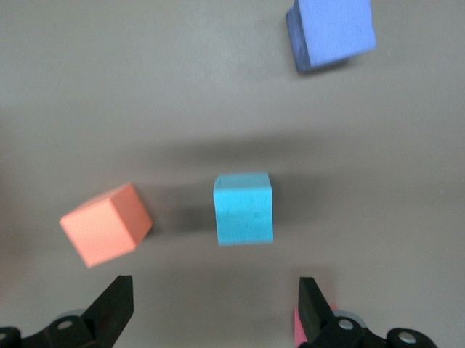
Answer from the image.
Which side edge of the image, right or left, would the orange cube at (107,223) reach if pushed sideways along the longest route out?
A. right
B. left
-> A. right
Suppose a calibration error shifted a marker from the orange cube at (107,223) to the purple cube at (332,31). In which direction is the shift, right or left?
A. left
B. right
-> B. right
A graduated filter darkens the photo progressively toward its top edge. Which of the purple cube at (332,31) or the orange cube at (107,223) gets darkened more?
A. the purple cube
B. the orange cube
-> A. the purple cube
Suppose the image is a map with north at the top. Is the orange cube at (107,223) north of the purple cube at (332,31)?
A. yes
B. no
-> B. no
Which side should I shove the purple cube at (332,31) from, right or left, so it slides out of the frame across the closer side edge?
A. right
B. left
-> B. left
